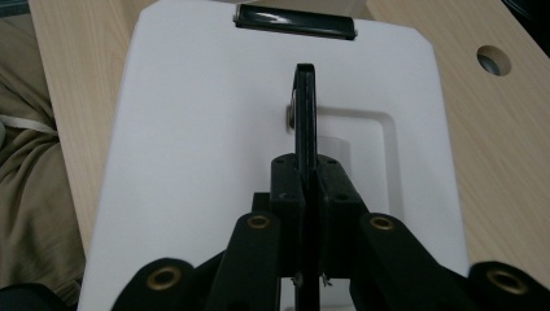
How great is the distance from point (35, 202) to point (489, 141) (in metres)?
0.529

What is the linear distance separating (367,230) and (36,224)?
37.9 cm

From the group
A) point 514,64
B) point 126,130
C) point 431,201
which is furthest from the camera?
point 514,64

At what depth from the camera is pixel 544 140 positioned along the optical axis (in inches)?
13.44

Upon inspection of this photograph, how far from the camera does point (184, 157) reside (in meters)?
0.121

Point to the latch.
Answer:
(295, 21)

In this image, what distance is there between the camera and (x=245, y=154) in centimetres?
12.6

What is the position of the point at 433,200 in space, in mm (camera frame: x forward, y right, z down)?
(146, 83, 23)

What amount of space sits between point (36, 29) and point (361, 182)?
373 mm

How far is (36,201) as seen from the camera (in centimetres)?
31.5

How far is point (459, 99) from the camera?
34.8cm

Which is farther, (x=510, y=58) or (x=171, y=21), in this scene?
(x=510, y=58)

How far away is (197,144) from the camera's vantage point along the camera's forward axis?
0.407 ft

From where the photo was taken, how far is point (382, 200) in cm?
15.2

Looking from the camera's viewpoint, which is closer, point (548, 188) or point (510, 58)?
point (548, 188)

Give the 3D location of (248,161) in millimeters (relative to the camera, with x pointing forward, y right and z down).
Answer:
(125, -12, 3)

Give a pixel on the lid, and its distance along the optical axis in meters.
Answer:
[196, 130], 0.126 meters

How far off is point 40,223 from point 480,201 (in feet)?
1.589

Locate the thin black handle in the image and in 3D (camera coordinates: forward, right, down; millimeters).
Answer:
[305, 97], at (95, 10, -19)

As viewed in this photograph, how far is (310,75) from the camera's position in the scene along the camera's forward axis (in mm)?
96
